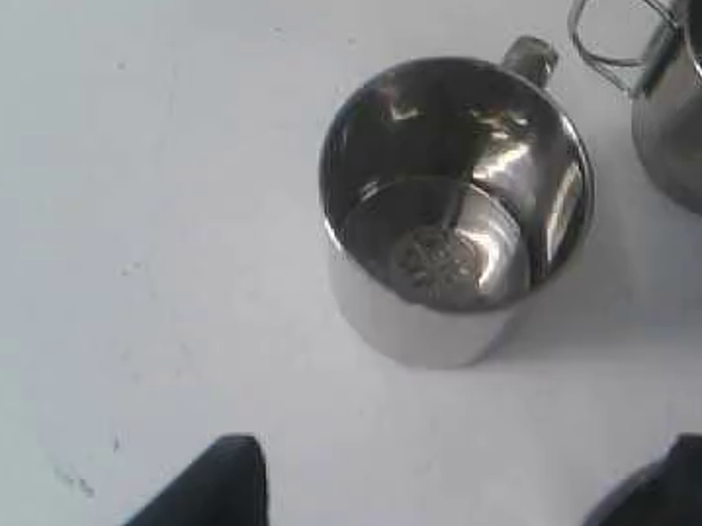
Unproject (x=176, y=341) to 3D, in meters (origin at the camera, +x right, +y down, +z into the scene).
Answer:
(-0.060, 0.027, 0.342)

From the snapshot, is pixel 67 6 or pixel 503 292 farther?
pixel 67 6

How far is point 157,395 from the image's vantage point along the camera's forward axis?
1.100 ft

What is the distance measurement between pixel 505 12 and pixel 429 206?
0.11 metres

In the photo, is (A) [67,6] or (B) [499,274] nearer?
(B) [499,274]

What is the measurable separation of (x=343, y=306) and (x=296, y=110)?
85mm

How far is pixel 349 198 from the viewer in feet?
1.07

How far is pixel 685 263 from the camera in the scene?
0.36 meters

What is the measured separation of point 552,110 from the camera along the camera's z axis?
11.85 inches

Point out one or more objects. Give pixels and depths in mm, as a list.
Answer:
- mug (454, 204): 345 mm

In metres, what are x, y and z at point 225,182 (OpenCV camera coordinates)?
(-0.046, -0.030, 0.365)

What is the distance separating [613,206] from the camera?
1.205 ft

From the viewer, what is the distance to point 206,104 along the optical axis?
376 millimetres

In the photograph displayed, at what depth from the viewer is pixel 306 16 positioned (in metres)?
0.39

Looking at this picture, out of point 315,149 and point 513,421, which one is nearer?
point 513,421

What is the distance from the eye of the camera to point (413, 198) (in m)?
0.34

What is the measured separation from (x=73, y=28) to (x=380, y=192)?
0.14 metres

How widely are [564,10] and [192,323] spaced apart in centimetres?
20.0
